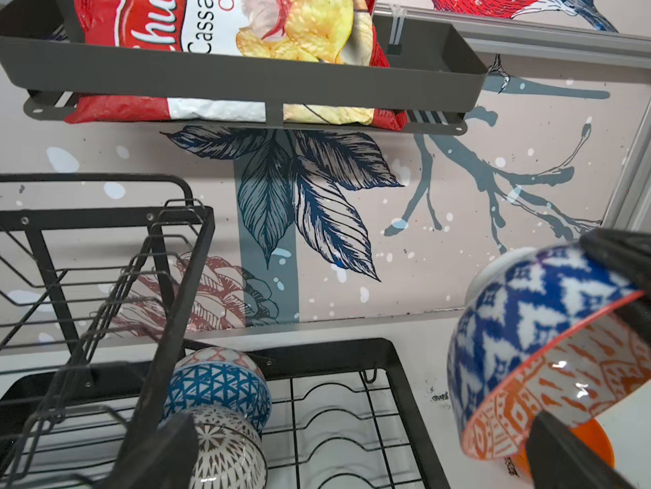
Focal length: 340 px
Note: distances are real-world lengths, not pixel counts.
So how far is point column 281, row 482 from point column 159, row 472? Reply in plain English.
~31.2 cm

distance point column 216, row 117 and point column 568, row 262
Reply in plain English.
The distance is about 28.1 cm.

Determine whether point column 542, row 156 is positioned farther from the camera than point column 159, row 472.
Yes

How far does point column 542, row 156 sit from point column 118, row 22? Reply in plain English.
About 57.2 cm apart.

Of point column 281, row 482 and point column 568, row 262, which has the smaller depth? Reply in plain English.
Pretty sure it's point column 568, row 262.

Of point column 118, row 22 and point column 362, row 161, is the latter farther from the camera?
Yes

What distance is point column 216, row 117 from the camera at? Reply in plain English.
30.1 cm.

